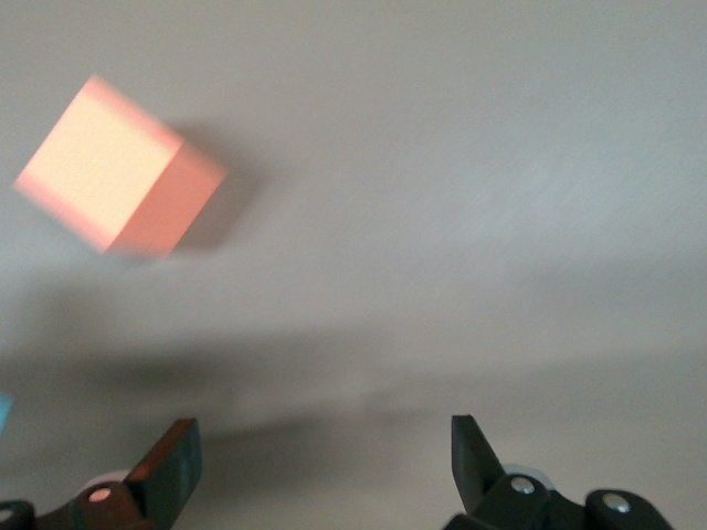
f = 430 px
sideways alignment to the pink block = 10.3cm to the left
the pink block vertical offset from gripper line, tool frame = 9.9cm up
